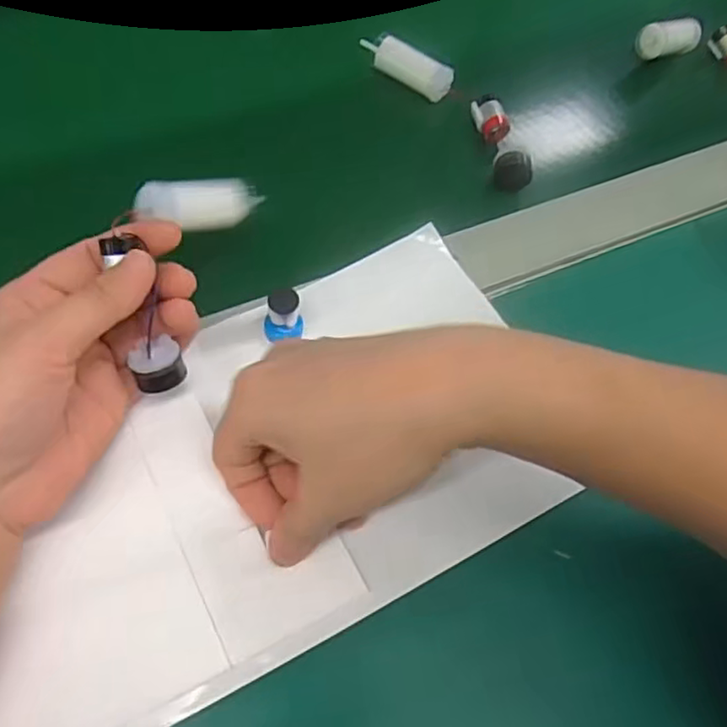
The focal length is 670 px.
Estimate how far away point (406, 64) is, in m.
0.41
